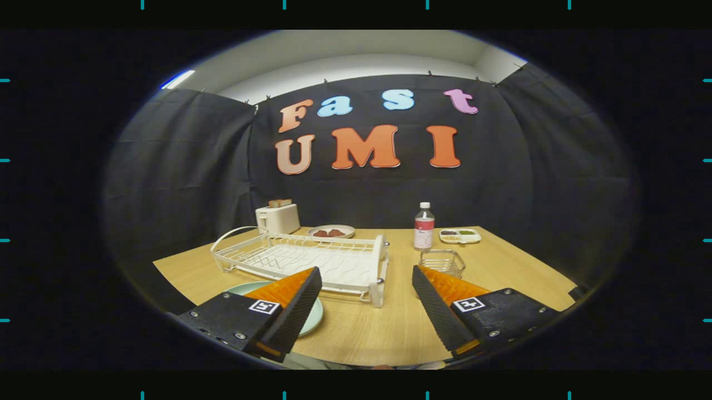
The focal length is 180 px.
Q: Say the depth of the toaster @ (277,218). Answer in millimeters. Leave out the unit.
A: 677
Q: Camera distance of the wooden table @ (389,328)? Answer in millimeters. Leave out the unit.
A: 206
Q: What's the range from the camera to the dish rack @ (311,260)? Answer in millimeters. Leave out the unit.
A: 463
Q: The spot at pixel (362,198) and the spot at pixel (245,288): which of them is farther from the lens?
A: spot at pixel (362,198)
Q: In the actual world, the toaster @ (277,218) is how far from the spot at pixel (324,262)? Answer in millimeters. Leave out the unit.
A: 345
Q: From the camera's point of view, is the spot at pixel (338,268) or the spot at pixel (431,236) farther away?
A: spot at pixel (431,236)
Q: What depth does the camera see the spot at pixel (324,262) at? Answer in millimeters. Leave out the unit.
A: 454
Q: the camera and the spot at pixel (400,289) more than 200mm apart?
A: yes
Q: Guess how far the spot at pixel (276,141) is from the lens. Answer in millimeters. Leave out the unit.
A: 967
